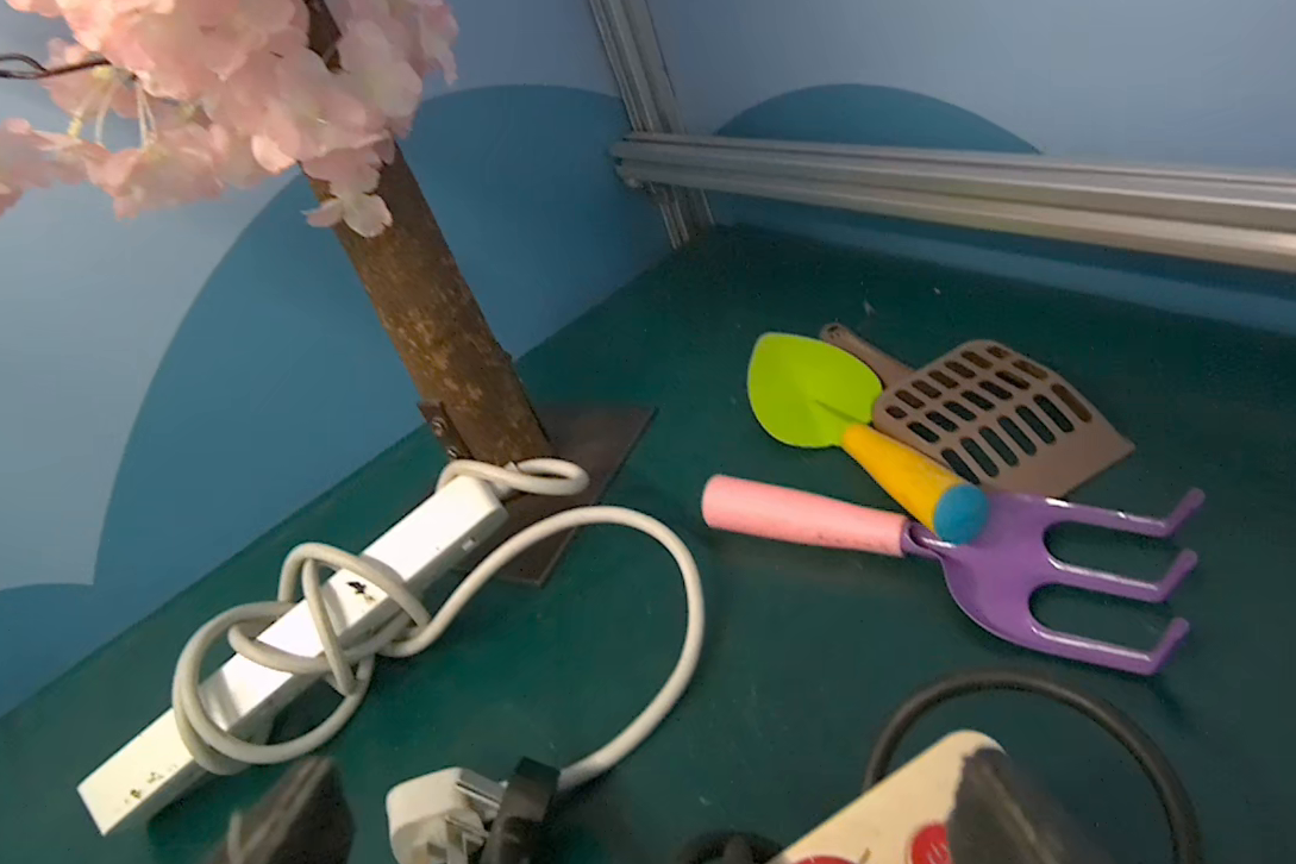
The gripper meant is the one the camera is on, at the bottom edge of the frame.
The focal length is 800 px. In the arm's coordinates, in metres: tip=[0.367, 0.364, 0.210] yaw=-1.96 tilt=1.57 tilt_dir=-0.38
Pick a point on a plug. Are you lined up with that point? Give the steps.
Plug: at (437, 807)
Where the gripper would land if lowered straight down: below the picture
Error right in the picture ≈ -0.135 m
Error up in the picture ≈ 0.139 m
Picture right, in the arm's axes = (cos(yaw), sin(yaw)) = (cos(-1.96), sin(-1.96)) = (-0.379, -0.925)
Picture up, in the arm's axes = (-sin(yaw), cos(yaw)) = (0.925, -0.379)
Move = error right × picture right + error up × picture up = -0.135 × (-0.379, -0.925) + 0.139 × (0.925, -0.379) = (0.180, 0.072) m
New position = tip + move = (0.367, 0.364) + (0.180, 0.072) = (0.547, 0.436) m
Distance to move = √(0.180² + 0.072²) = 0.194 m
Lined up (within 0.02 m)? 0.194 ≥ 0.02, so no
